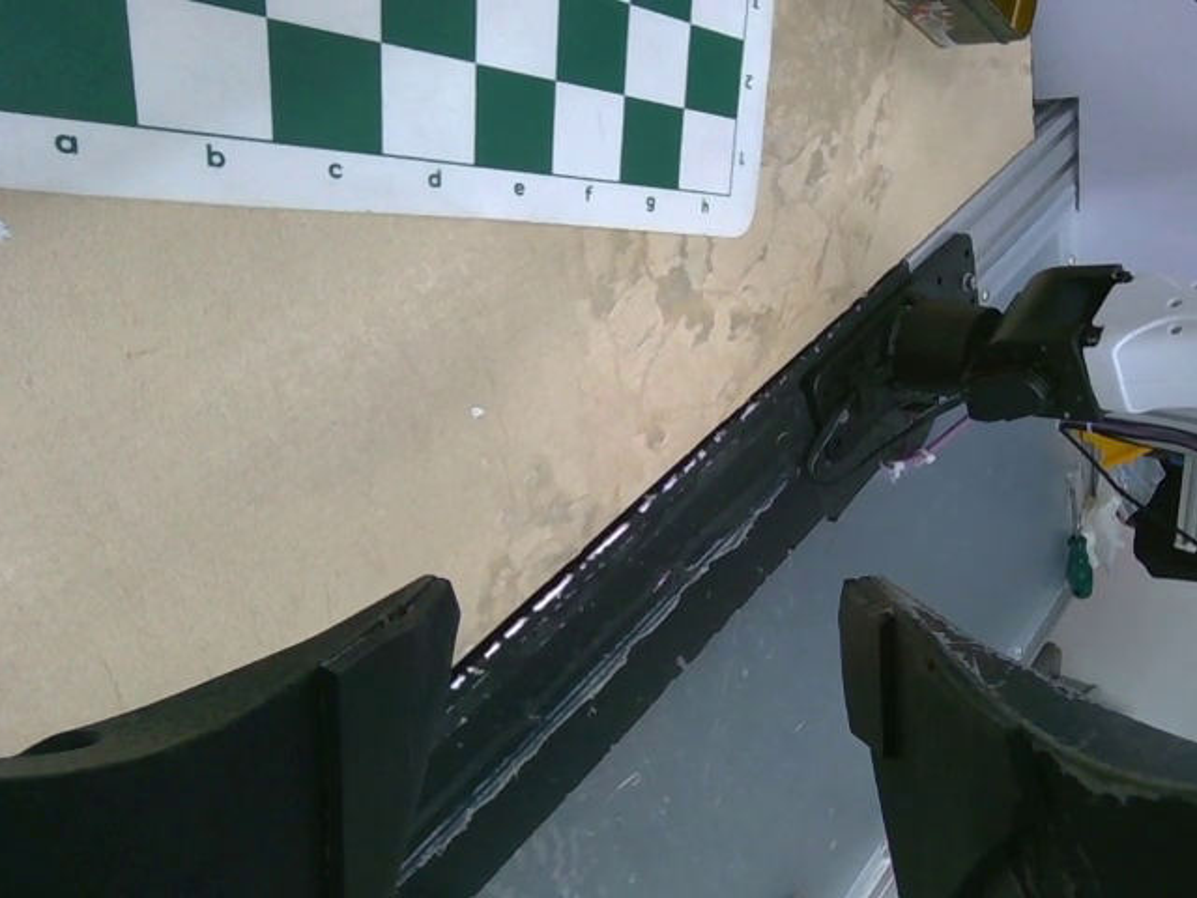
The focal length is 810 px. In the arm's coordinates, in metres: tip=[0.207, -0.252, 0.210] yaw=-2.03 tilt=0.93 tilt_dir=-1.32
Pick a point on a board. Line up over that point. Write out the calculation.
Board: at (532, 111)
Spot straight below the gripper: (272, 414)
Error right in the image ≈ 0.111 m
Error up in the image ≈ 0.110 m
Image right, in the arm's axes = (cos(yaw), sin(yaw)) = (cos(-2.03), sin(-2.03)) = (-0.443, -0.896)
Image up, in the arm's axes = (-sin(yaw), cos(yaw)) = (0.896, -0.443)
Move = error right * image right + error up * image up = 0.111 * (-0.443, -0.896) + 0.110 * (0.896, -0.443) = (0.049, -0.148) m
New position = tip + move = (0.207, -0.252) + (0.049, -0.148) = (0.256, -0.400) m
Distance to move = sqrt(0.049^2 + (-0.148)^2) = 0.156 m
Lined up before moving (within 0.02 m)? 0.156 >= 0.02, so no
